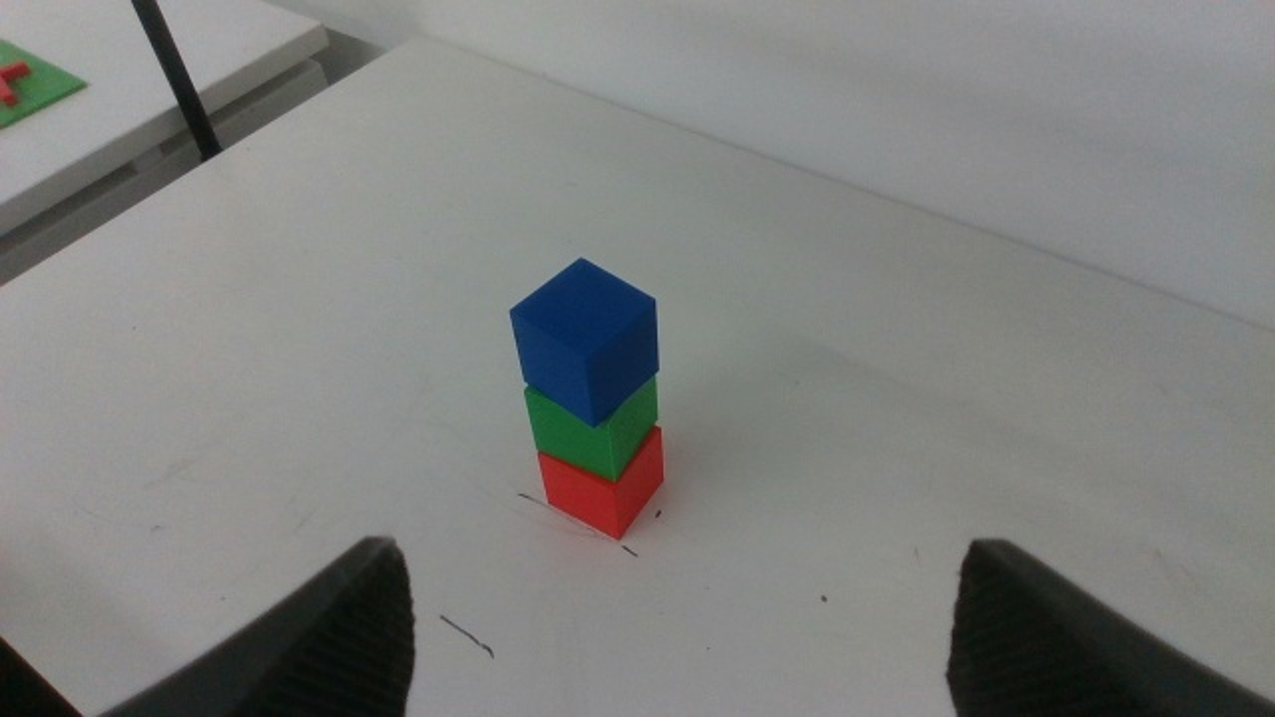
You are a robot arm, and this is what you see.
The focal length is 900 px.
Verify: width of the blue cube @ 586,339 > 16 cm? No.
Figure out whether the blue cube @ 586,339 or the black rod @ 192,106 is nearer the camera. The blue cube.
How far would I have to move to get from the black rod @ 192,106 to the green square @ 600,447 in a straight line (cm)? 56.4 cm.
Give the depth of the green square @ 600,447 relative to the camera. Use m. 0.459 m.
